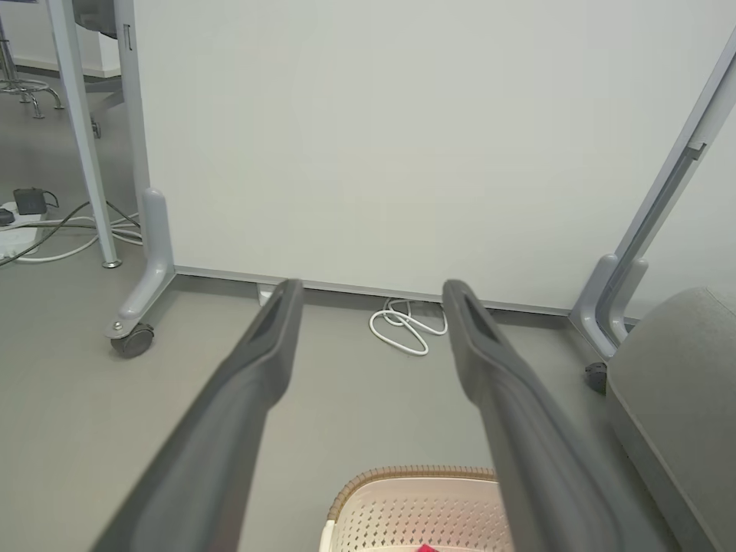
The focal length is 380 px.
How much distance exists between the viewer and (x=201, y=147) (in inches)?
25.92

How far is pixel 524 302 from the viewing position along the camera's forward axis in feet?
2.847

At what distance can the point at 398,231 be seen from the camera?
756mm

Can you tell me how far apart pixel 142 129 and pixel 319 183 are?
0.310m

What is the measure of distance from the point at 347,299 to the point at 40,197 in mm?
840

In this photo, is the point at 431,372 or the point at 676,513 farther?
the point at 431,372

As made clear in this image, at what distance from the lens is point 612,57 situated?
582 mm

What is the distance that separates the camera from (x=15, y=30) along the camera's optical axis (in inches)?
86.21

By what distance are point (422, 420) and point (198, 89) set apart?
67.2 cm

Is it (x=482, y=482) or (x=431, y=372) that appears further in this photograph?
(x=431, y=372)

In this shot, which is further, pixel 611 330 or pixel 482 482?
pixel 611 330

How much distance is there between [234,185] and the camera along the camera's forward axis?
0.697 m

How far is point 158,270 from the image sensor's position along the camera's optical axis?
2.488 feet

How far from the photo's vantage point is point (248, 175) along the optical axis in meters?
0.687

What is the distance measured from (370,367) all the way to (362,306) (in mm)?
193

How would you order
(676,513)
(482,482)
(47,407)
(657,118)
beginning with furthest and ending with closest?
(657,118)
(47,407)
(676,513)
(482,482)

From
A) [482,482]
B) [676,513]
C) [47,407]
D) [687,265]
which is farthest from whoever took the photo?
[687,265]

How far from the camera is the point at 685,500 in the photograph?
0.459 metres

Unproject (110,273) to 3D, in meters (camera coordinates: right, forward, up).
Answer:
(-0.582, 0.859, 0.006)

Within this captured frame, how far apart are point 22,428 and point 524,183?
2.976 feet

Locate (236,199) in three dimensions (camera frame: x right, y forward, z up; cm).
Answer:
(-24.7, 71.3, 14.4)

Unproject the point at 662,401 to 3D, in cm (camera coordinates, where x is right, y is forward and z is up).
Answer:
(42.8, 51.8, -18.3)

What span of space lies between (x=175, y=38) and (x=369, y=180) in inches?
14.83
